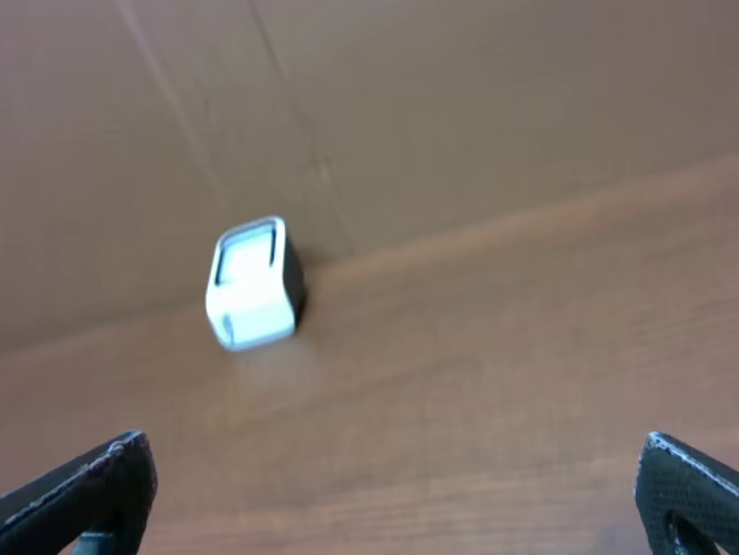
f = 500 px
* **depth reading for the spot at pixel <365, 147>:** 60 cm.
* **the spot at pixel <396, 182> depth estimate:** 62 cm.
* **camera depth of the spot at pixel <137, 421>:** 50 cm.
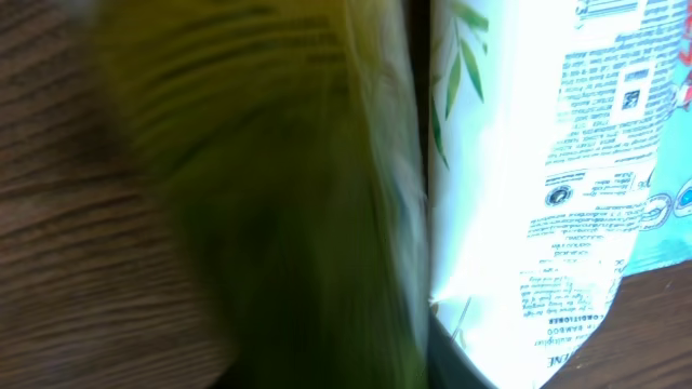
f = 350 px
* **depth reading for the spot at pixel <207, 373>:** 15 cm.
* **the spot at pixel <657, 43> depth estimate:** 8 cm.
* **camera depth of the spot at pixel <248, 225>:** 13 cm.
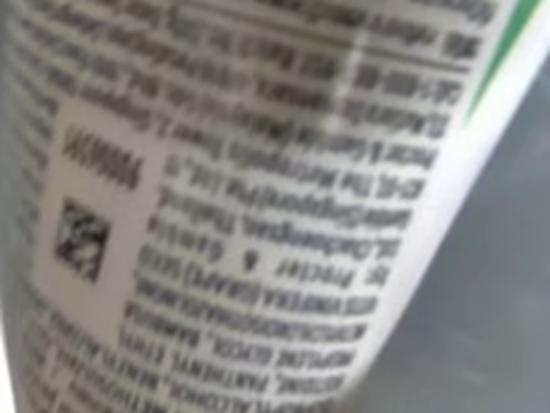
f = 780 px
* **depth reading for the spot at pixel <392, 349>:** 11 cm.
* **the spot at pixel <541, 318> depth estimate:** 11 cm.
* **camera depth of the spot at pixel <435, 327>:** 11 cm.
